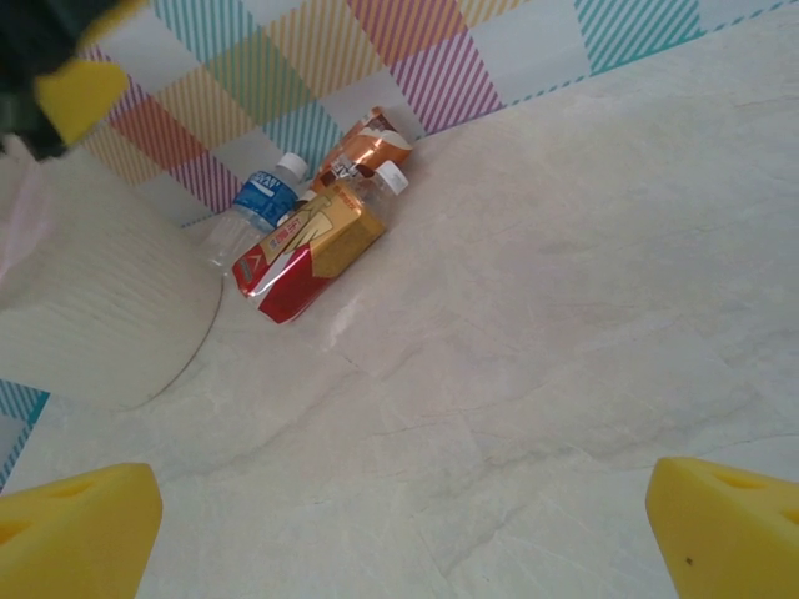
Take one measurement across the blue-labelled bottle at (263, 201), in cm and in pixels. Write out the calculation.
Actual span ≈ 15.9 cm
Endpoints: (211, 262), (301, 158)
Span in the image = √((301 - 211)² + (262 - 158)²) = 138 px
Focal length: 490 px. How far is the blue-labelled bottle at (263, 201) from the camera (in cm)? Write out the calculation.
Depth = focal length · actual span / span in the image = 490 · 15.9 / 138 = 56.5 cm
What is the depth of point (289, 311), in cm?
46.0
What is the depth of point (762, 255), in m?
0.29
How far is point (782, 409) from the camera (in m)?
0.25
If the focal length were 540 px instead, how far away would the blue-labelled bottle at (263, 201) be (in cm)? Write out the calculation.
Depth = focal length · actual span / span in the image = 540 · 15.9 / 138 = 62.2 cm
